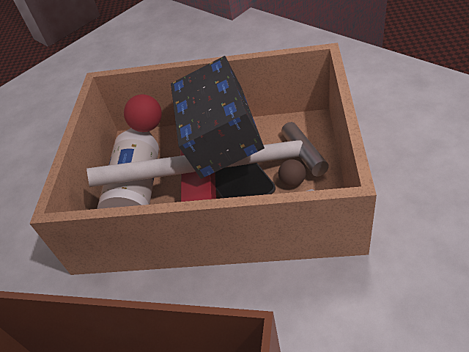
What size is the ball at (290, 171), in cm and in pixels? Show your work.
True span: about 3.8 cm
Edges: (282, 163), (301, 183)
Span in the image = sqrt((301 - 282)^2 + (183 - 163)^2) = 28 px
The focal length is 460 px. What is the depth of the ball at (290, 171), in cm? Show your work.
Depth = focal length * true span / span in the image = 460 * 3.8 / 28 = 62.4 cm
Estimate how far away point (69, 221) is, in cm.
53.7
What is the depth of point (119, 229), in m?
0.548
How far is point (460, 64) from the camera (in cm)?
186.5
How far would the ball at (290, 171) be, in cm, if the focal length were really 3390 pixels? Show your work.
Depth = focal length * true span / span in the image = 3390 * 3.8 / 28 = 460.1 cm
